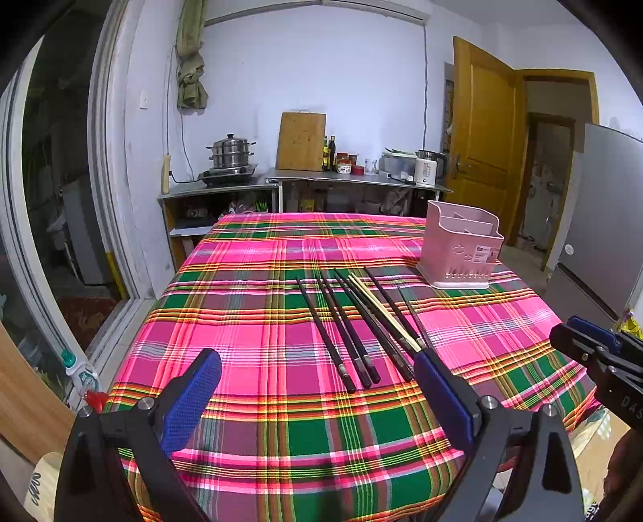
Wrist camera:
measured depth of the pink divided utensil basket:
38.0 cm
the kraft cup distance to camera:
Not in the image
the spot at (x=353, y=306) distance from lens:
36.5 cm
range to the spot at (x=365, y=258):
50.1 cm
